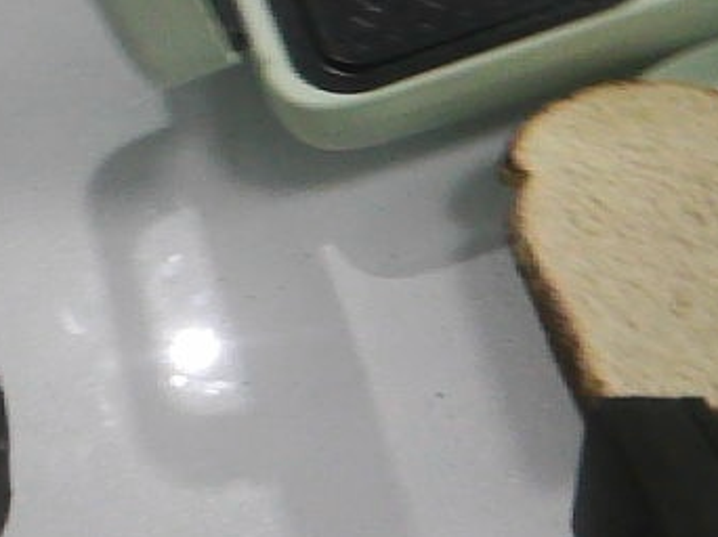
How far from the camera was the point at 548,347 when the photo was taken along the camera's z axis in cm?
34.0

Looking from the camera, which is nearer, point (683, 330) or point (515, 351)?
point (683, 330)

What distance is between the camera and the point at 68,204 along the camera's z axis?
426 millimetres

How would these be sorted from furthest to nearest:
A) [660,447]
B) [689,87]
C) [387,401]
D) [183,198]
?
[183,198]
[689,87]
[387,401]
[660,447]

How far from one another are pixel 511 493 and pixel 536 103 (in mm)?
165

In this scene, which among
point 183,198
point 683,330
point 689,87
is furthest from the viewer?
point 183,198

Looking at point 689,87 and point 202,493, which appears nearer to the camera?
point 202,493

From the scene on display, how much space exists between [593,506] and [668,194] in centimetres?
27.8

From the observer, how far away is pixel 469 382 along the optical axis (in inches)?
14.27

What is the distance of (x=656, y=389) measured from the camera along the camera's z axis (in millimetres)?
320

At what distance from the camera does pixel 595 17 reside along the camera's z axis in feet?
1.209

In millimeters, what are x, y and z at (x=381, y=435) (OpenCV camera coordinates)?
(7, 57, 355)

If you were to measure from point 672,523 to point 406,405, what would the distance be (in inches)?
10.65

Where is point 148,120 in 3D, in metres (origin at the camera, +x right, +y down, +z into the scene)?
(-0.093, -0.065, 0.445)

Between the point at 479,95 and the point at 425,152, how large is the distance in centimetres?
4.4

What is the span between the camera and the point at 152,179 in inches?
16.85

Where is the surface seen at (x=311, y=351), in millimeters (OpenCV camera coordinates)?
(-17, 30, 375)

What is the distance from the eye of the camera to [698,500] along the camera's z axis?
0.307 feet

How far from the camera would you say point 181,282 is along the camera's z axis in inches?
15.67

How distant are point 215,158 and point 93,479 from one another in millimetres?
143

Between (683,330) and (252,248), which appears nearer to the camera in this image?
(683,330)

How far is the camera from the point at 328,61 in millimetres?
371

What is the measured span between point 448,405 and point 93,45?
0.248m
